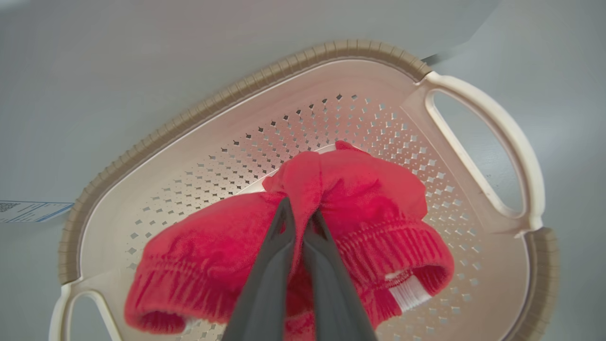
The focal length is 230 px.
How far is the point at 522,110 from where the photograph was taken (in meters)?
0.357

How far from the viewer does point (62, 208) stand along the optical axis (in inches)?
7.25

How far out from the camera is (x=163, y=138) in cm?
16.0

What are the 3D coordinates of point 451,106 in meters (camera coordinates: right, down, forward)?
(0.218, -0.111, 0.332)

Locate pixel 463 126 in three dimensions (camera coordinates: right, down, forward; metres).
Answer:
(0.238, -0.082, 0.336)

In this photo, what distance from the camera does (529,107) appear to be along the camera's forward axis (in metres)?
0.359

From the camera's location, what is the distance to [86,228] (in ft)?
0.482

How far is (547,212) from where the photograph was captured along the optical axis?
0.329m

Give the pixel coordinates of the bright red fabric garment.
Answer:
(374, 189)

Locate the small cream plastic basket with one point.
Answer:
[227,96]

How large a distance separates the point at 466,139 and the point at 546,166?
14.7cm

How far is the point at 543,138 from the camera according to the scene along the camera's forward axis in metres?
0.352

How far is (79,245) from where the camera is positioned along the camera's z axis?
14.3cm

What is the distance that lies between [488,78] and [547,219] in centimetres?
23.5
